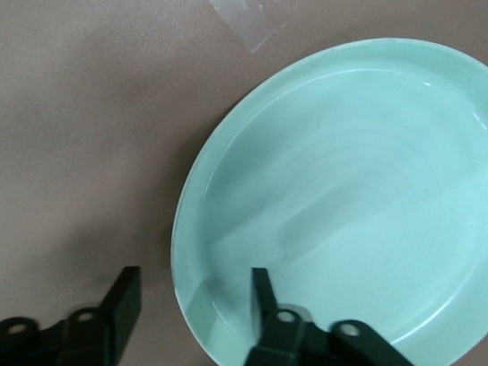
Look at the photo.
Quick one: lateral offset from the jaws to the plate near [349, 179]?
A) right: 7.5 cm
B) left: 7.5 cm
A

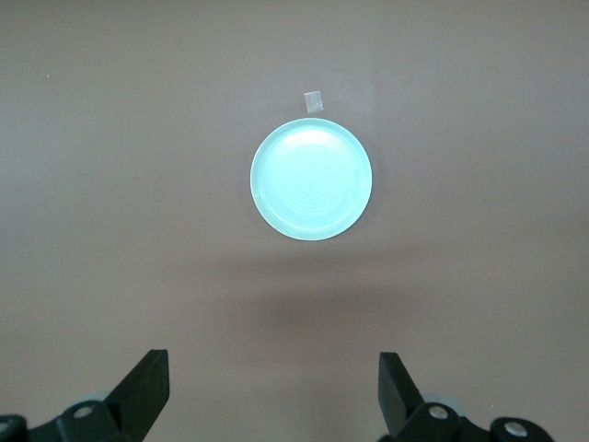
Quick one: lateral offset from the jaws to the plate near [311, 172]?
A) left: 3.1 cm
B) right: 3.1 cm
B

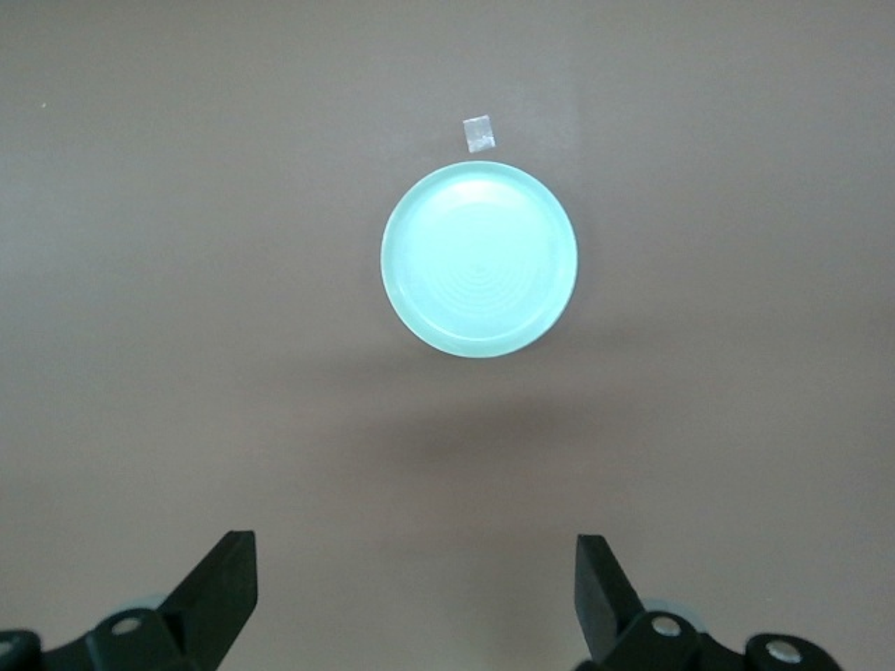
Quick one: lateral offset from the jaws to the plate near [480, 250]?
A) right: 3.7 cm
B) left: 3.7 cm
A

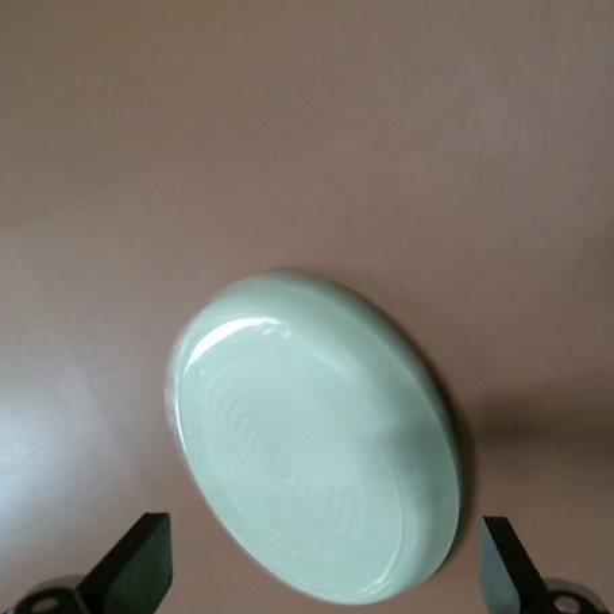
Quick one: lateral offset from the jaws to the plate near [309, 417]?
Left: 1.4 cm.

